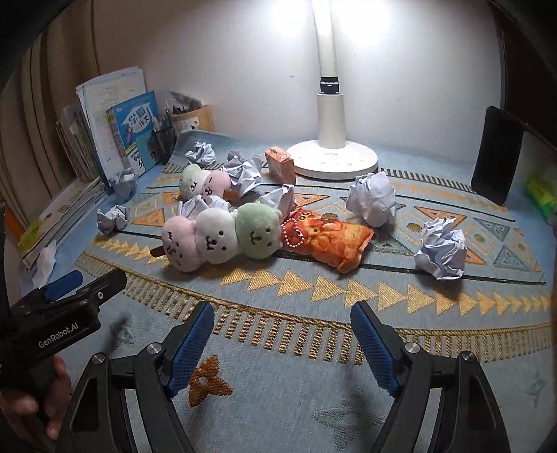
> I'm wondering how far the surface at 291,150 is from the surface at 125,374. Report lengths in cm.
36.8
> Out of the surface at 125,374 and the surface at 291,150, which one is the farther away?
surface at 291,150
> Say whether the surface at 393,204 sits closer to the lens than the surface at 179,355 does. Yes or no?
no
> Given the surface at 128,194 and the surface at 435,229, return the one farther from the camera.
surface at 128,194
